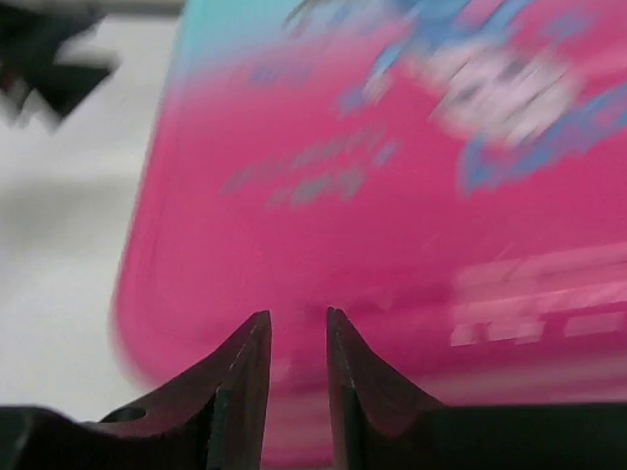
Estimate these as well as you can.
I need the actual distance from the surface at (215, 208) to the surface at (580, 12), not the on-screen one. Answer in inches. 7.8 in
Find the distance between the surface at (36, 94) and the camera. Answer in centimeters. 42.6 cm
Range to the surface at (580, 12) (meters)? 0.238 m
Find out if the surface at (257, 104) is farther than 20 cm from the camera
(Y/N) Y
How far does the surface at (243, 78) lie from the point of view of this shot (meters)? 0.280 m
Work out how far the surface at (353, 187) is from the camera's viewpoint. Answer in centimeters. 21.7 cm
